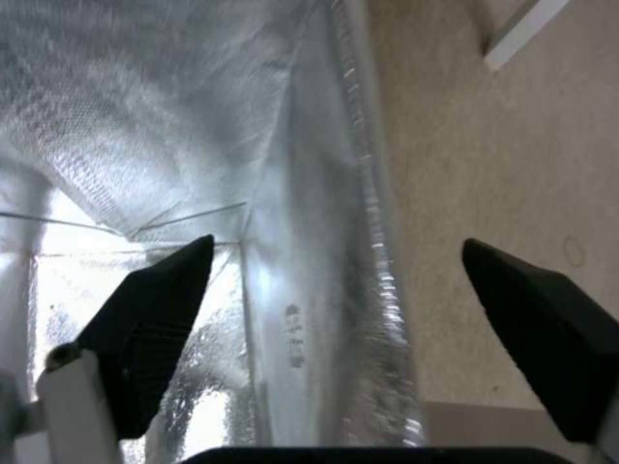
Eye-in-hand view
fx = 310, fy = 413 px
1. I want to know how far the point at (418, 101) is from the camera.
0.555 m
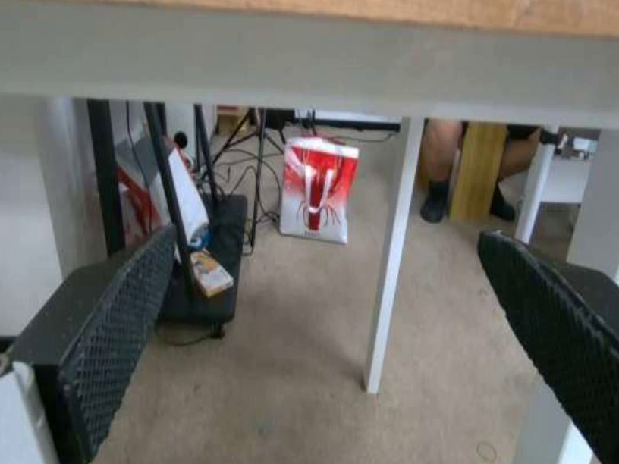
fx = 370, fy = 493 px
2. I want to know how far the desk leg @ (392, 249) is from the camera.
0.818 m
